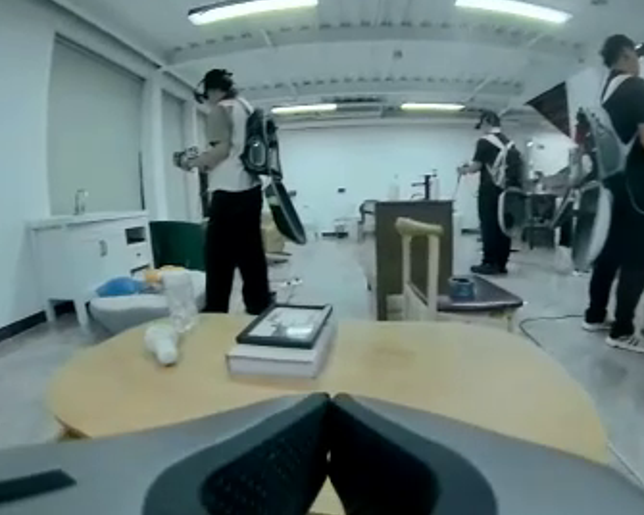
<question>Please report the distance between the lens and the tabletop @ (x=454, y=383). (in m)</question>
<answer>about 0.43 m</answer>
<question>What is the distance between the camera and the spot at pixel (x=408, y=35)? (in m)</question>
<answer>about 2.76 m</answer>
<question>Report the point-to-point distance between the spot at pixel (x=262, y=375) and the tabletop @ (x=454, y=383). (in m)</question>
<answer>about 0.33 m</answer>
